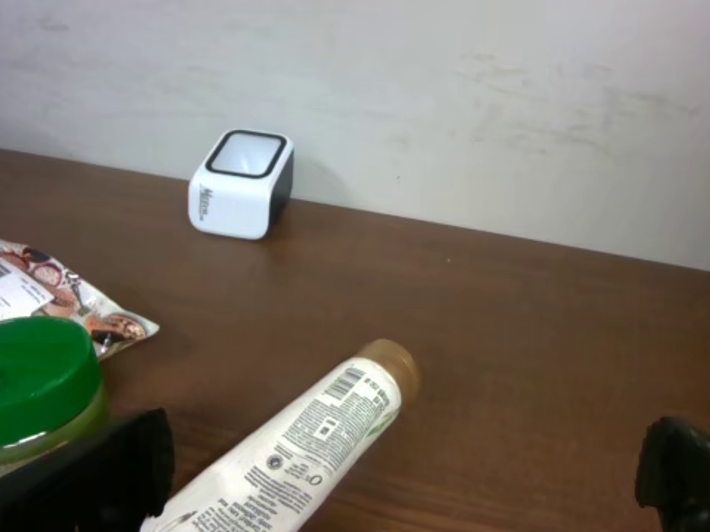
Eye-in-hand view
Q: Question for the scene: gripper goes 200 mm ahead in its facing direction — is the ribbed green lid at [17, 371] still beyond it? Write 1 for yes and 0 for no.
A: 0
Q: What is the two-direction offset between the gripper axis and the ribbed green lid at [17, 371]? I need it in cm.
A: Left by 17.5 cm / down by 6.3 cm
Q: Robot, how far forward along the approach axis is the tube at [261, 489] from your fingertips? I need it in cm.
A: 9.3 cm
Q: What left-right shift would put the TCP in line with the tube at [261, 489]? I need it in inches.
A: Left by 2.7 in
